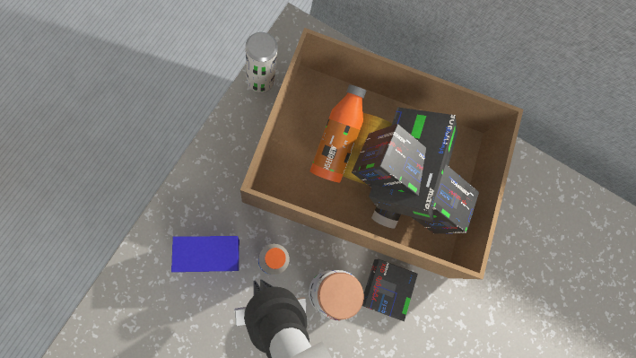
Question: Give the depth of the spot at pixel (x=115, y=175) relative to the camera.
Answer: 1645 mm

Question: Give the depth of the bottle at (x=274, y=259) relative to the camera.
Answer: 622 mm

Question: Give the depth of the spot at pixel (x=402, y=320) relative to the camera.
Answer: 744 mm

